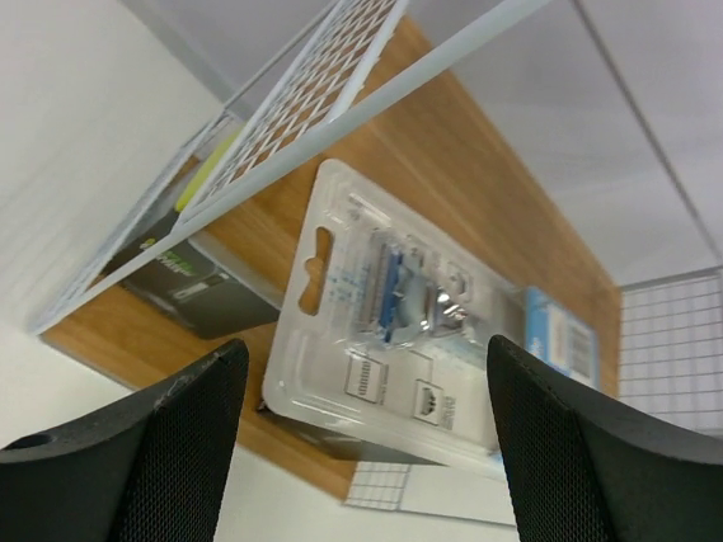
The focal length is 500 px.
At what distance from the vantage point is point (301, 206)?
19.0 centimetres

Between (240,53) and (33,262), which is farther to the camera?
(240,53)

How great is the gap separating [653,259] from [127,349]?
0.492 metres

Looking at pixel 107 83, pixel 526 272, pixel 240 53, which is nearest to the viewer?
pixel 526 272

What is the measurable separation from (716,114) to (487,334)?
0.943 feet

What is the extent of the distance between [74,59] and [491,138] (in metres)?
0.330

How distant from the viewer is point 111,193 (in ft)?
1.277

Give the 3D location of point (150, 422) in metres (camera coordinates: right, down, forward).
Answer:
(-0.037, 0.026, 0.086)

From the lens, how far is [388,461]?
39.9 centimetres

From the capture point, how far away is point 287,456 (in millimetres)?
424

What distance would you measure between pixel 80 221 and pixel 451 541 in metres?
0.496

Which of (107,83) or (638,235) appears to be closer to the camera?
(107,83)

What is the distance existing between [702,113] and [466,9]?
0.197m

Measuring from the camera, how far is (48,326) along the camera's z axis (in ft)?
1.060

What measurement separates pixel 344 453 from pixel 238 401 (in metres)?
0.312

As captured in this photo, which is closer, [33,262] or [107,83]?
[33,262]

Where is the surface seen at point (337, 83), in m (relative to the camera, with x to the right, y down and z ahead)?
(-0.007, -0.055, 0.146)

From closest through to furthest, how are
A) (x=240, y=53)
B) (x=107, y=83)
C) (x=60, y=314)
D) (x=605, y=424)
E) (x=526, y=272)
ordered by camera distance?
1. (x=605, y=424)
2. (x=526, y=272)
3. (x=60, y=314)
4. (x=107, y=83)
5. (x=240, y=53)

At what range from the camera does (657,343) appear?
0.349 m

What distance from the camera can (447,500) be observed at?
556mm

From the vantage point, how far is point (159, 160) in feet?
1.389

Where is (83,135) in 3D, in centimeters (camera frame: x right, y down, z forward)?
(-21.4, -10.5, 38.6)

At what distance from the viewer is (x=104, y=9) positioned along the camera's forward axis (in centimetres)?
42.3
